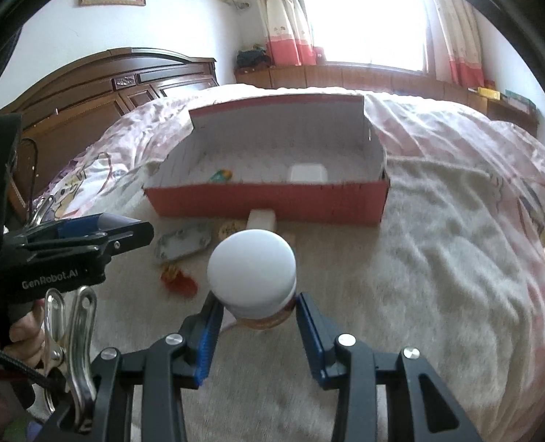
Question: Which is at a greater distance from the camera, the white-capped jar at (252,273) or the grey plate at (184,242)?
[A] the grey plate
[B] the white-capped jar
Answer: [A] the grey plate

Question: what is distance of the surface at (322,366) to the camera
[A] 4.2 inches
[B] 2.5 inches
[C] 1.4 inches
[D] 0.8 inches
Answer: [B] 2.5 inches

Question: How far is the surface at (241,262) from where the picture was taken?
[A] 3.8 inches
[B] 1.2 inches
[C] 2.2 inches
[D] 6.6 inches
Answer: [A] 3.8 inches

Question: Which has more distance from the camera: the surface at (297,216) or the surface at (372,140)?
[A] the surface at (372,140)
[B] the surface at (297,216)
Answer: [A] the surface at (372,140)

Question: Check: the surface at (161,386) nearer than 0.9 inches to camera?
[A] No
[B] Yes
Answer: [A] No

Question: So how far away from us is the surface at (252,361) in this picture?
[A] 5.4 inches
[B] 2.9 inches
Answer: [A] 5.4 inches

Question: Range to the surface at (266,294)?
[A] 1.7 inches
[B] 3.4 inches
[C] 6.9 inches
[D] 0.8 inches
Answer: [B] 3.4 inches

